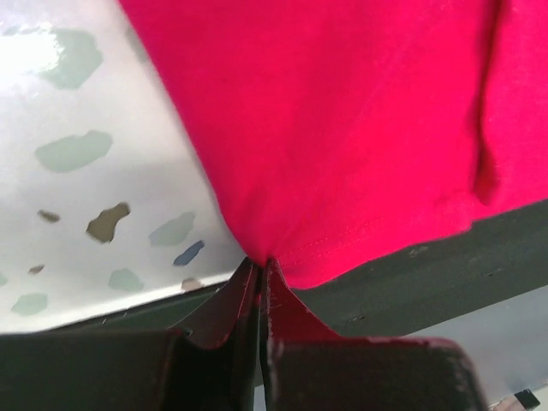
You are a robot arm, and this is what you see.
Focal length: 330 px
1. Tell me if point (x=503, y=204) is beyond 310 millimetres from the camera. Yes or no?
No
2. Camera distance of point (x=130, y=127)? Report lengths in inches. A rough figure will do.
4 inches
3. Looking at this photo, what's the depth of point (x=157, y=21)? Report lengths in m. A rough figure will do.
0.08 metres
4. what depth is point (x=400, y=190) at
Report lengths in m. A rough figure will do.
0.14 metres
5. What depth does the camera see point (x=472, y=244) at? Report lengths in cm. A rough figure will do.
20 centimetres
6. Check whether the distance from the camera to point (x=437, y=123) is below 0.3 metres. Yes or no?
Yes
